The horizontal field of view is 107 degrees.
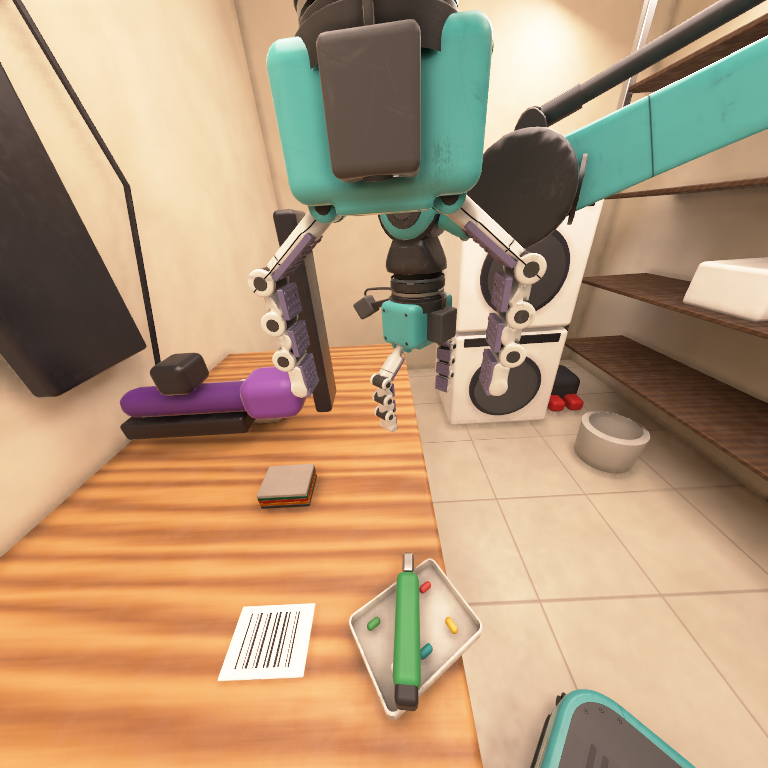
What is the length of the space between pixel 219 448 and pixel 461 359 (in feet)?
4.479

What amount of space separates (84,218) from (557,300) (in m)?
1.896

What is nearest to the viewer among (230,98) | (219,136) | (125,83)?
(125,83)

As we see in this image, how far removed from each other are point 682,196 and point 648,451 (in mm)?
1495

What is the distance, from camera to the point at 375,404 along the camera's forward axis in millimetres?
881

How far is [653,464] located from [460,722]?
1903 millimetres

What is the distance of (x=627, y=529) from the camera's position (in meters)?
1.276

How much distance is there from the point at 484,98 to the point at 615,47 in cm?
283.1

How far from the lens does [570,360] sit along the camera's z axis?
2.716m

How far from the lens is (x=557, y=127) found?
1875 mm

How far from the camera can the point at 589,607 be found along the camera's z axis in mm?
1037

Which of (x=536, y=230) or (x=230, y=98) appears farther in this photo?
(x=230, y=98)

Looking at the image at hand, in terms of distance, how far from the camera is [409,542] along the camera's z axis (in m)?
0.499

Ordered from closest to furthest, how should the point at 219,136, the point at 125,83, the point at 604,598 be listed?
the point at 125,83 → the point at 604,598 → the point at 219,136

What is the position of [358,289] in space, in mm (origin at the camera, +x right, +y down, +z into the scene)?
(-214, -793, 2374)

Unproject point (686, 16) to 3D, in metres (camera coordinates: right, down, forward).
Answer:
(1.671, -2.030, 1.563)

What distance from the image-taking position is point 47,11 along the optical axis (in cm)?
65.5

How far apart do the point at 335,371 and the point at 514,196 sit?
0.925 meters

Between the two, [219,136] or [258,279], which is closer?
[258,279]

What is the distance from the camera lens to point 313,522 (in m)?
0.544

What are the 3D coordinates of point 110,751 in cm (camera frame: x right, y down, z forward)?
(-30.5, 41.0, 31.6)

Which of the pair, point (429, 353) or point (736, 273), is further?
point (429, 353)

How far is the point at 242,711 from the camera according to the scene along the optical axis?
0.336 m
